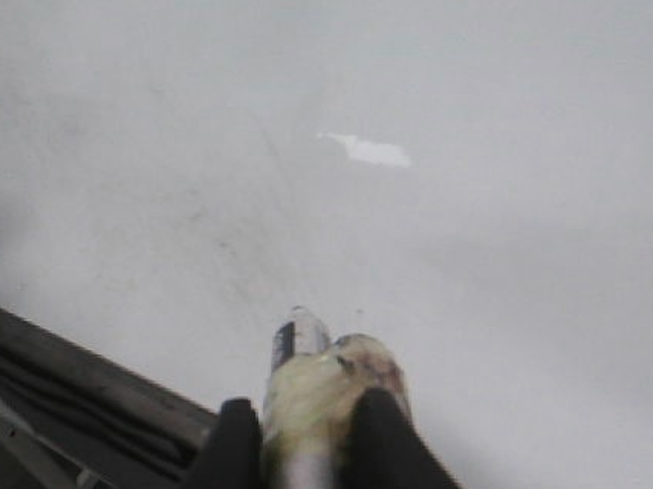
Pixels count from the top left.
What's the 3D distance the point at (520, 277) to the point at (520, 298)?
=> 0.3 in
camera to the point at (597, 139) distance pls
=> 9.3 in
Estimate depth: the point at (520, 277).
=> 10.0 in
Estimate the real-world distance between the point at (308, 214) and the point at (340, 448).
=> 8.1 in
Guess how far the point at (340, 448) is from the lens.
=> 4.0 in
